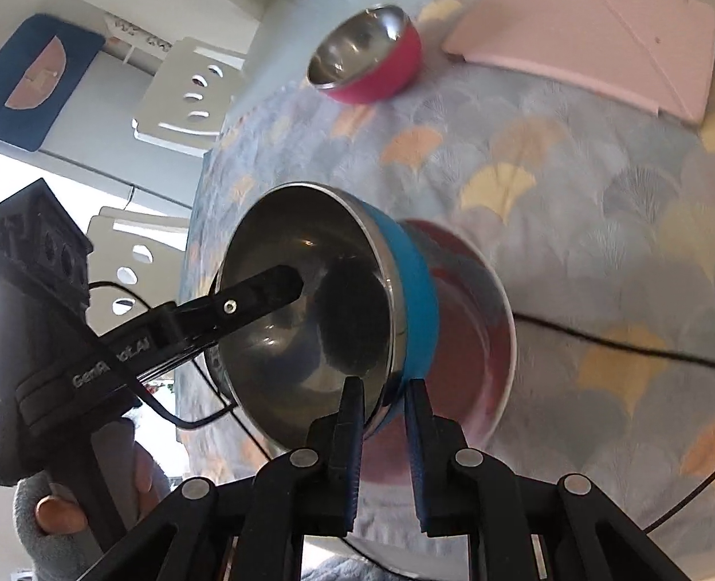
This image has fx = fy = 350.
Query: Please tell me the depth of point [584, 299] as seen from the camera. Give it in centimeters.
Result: That's 17.9 cm.
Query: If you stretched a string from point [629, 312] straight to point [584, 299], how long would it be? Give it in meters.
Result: Somewhere around 0.031 m.
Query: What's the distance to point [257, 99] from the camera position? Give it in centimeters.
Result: Its depth is about 52.7 cm.
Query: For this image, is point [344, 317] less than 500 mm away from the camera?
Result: Yes.
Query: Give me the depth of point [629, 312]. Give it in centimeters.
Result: Its depth is about 16.0 cm.
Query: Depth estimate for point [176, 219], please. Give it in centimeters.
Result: Around 72.3 cm.
